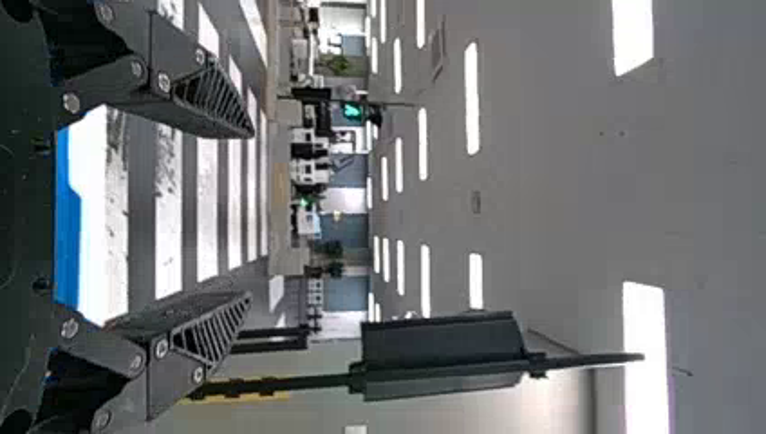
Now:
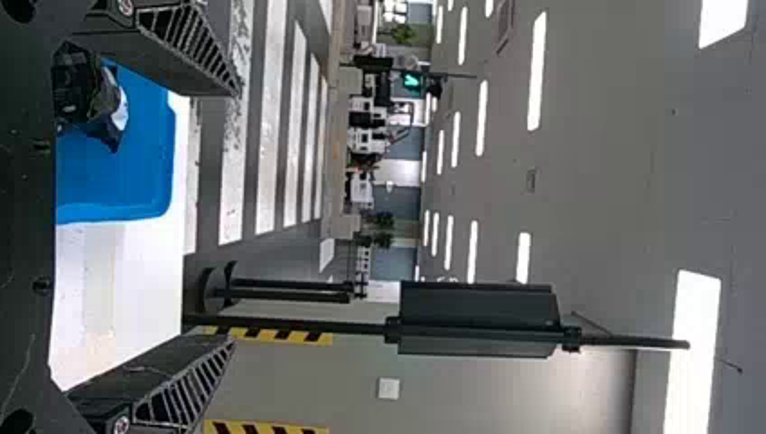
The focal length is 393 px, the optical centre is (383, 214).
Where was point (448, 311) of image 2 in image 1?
[413, 351]
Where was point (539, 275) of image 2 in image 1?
[493, 295]
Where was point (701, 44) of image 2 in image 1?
[618, 73]
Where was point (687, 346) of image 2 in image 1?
[642, 358]
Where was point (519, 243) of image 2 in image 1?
[470, 264]
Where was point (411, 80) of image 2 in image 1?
[350, 109]
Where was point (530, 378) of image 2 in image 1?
[498, 407]
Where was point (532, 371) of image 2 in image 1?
[500, 399]
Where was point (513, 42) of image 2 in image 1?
[447, 71]
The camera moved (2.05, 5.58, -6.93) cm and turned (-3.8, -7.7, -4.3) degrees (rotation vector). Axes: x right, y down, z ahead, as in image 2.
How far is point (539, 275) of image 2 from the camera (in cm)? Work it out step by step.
In image 1: (493, 295)
Lens distortion: small
Without the rotation = (493, 295) rotated by (3.8, 7.7, 4.3) degrees = (545, 282)
Shift in y = 282 − 275 = 7 px, too small to triangulate
Depth by eye ≈ 394.9 cm
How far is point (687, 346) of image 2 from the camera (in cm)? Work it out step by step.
In image 1: (642, 358)
Lens distortion: small
Without the rotation = (642, 358) rotated by (3.8, 7.7, 4.3) degrees = (705, 365)
Shift in y = 365 − 346 = 19 px
Pixels from centre = 365 − 214 = 151 px
Depth = (focal length × move down − pixels from centre × move ahead) / shift = (393 × 5.58 − 151 × (-6.93)) / 19 = (2192.94 − (-1046.43)) / 19 = 3239.37 / 19 = 170.5 cm
